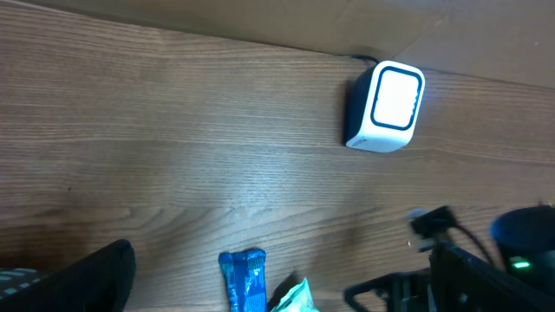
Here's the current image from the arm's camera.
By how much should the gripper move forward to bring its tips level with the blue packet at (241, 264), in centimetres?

19.7 centimetres ahead.

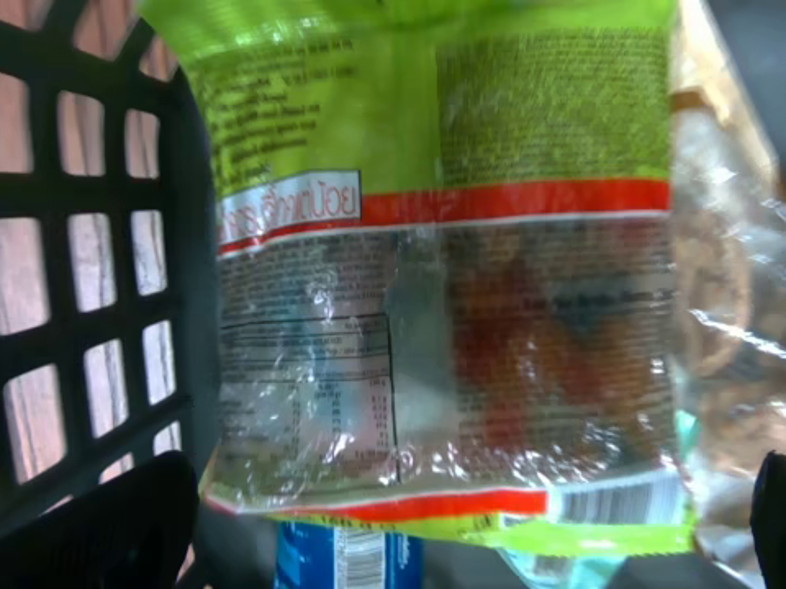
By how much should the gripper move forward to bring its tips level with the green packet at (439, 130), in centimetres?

7.2 centimetres ahead.

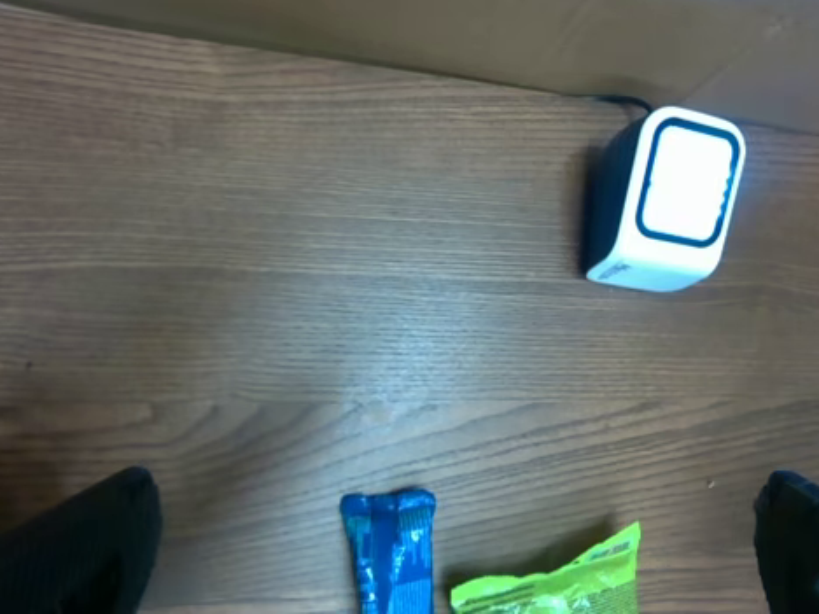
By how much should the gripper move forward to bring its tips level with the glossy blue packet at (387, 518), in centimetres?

19.7 centimetres ahead.

